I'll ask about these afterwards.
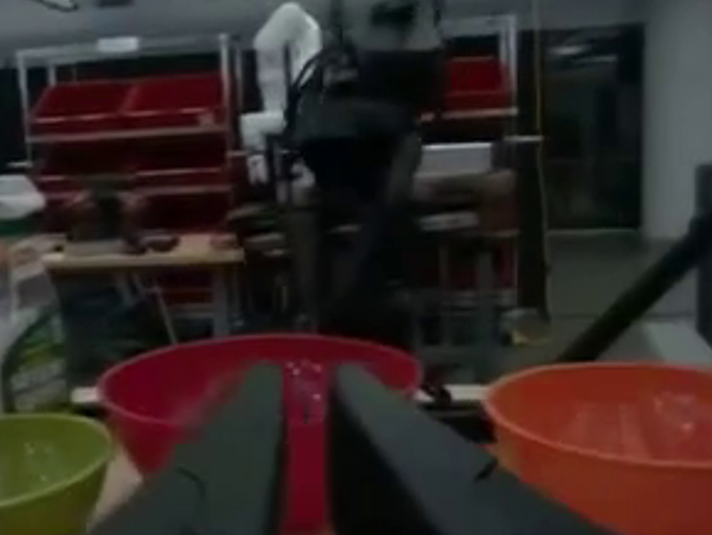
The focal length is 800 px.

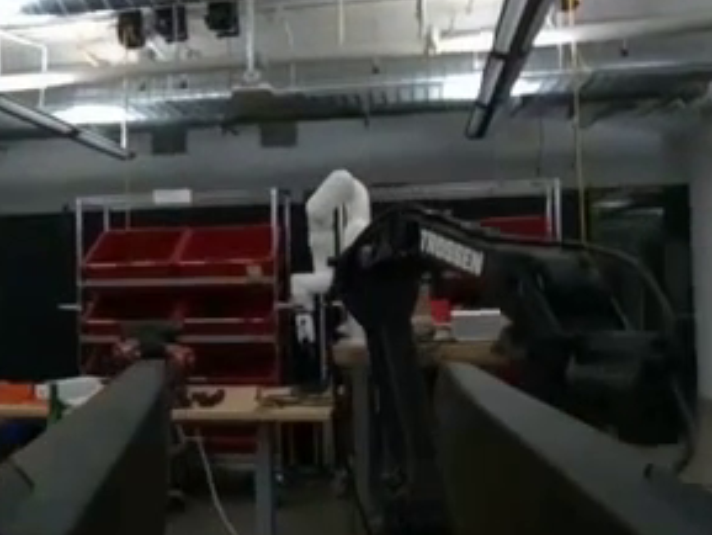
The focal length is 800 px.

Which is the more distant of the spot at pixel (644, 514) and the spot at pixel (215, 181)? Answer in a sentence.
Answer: Of the spot at pixel (644, 514) and the spot at pixel (215, 181), the one farther from the camera is the spot at pixel (215, 181).
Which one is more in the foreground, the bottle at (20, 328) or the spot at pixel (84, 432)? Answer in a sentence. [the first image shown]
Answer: From the camera's viewpoint, the closer of the bottle at (20, 328) and the spot at pixel (84, 432) is the spot at pixel (84, 432).
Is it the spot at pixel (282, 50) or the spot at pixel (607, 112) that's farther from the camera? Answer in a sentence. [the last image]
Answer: Of the spot at pixel (282, 50) and the spot at pixel (607, 112), the one sitting further away is the spot at pixel (607, 112).
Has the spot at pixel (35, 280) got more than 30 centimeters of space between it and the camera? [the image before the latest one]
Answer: Yes.
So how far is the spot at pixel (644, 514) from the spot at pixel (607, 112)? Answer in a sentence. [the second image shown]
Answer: The distance from the spot at pixel (644, 514) to the spot at pixel (607, 112) is 561.8 centimeters.
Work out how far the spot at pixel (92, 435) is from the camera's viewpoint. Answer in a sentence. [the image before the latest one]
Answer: The camera sees the spot at pixel (92, 435) at a depth of 59.7 centimeters.
